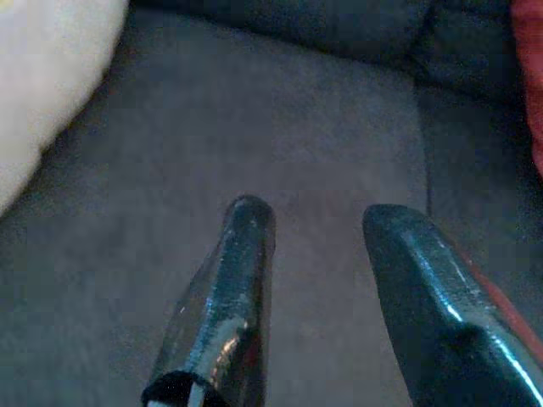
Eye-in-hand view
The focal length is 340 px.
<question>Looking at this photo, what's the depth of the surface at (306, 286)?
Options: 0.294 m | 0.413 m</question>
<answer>0.294 m</answer>
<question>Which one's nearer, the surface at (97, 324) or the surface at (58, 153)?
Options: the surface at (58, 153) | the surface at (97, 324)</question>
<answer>the surface at (97, 324)</answer>
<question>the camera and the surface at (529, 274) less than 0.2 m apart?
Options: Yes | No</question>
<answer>No</answer>
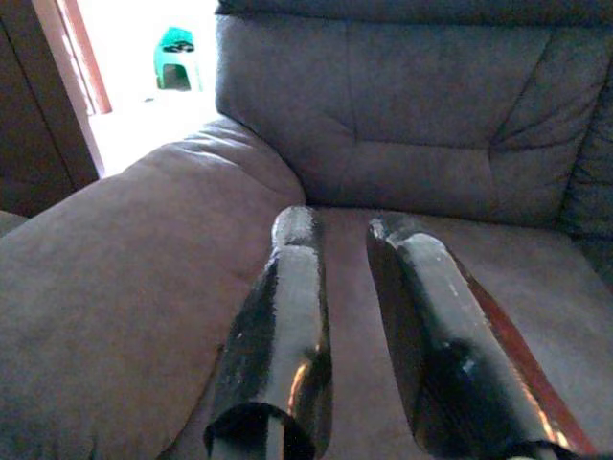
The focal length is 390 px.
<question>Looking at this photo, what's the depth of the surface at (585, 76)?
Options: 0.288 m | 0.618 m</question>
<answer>0.618 m</answer>
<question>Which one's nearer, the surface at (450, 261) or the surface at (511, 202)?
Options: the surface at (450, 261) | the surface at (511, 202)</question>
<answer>the surface at (450, 261)</answer>
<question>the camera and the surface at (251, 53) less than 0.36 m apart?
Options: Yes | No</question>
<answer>No</answer>
